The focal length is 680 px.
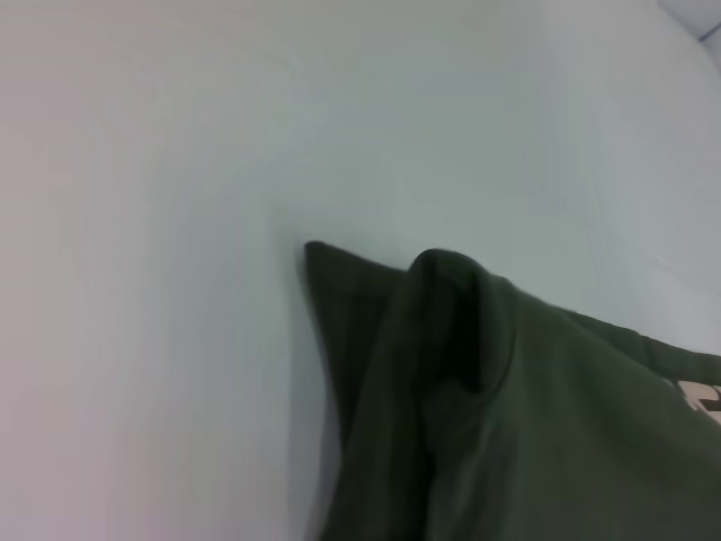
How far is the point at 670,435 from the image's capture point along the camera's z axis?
1.046 ft

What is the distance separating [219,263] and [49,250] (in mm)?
58

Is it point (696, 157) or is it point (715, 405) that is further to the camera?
point (696, 157)

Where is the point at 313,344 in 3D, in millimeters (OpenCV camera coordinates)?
(-15, 26, 255)

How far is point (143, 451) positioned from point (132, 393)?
1.7cm

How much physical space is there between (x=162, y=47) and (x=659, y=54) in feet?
2.466

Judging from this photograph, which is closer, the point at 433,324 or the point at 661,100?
the point at 433,324

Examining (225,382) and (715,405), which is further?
(715,405)

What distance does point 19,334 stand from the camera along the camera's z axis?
0.614ft

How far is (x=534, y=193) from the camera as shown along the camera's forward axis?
440 millimetres

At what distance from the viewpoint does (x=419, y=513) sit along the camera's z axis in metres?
0.224

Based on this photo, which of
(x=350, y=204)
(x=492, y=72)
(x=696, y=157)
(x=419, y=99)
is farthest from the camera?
(x=696, y=157)

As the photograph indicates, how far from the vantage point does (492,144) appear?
0.437 metres

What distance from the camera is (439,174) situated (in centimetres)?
37.6

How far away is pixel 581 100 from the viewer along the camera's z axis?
58.6 cm

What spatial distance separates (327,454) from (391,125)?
0.197 m

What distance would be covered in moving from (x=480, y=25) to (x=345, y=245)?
1.006ft

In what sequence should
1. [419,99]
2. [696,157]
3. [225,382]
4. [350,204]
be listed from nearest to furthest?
[225,382] < [350,204] < [419,99] < [696,157]

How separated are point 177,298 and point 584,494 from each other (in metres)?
0.179

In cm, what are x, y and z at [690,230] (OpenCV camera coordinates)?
(28.9, -3.8, 59.5)

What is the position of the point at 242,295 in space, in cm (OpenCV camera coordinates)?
(-3.9, 0.7, 24.4)

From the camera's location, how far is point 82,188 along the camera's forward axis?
8.79 inches

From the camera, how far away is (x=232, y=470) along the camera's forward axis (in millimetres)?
208
